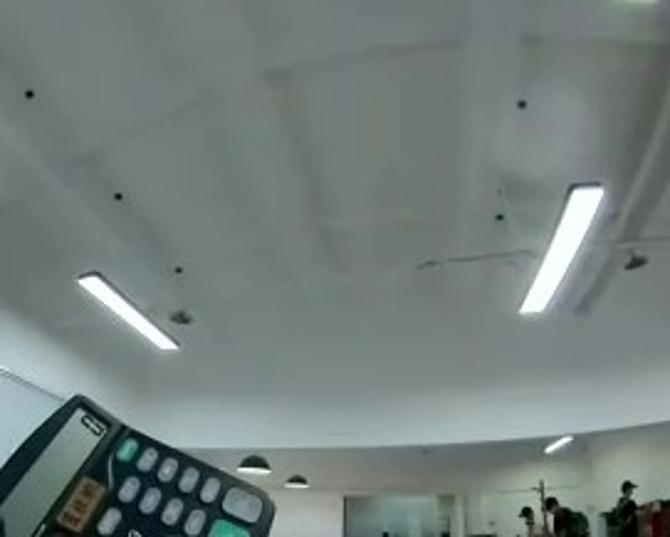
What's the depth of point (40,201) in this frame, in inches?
100.4 in
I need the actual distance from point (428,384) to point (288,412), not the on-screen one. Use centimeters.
154.0 cm
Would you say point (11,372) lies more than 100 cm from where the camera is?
yes
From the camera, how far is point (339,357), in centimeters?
424.5 cm
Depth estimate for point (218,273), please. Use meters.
3.725 m
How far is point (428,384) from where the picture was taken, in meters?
3.969 m
